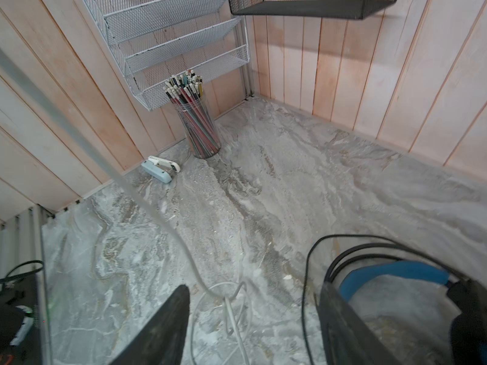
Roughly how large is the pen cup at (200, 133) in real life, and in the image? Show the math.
True size: about 14.2 cm
Endpoints: (190, 102), (209, 157)
Size in the image = sqrt((209 - 190)^2 + (157 - 102)^2) = 58 px
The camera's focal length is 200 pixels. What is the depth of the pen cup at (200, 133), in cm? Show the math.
Distance from the camera = focal length * true size / size in the image = 200 * 14.2 / 58 = 49.0 cm
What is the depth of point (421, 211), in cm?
36.8
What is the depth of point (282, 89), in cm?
69.5
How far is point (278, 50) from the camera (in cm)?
62.8
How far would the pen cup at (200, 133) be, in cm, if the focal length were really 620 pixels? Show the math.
Distance from the camera = focal length * true size / size in the image = 620 * 14.2 / 58 = 151.8 cm
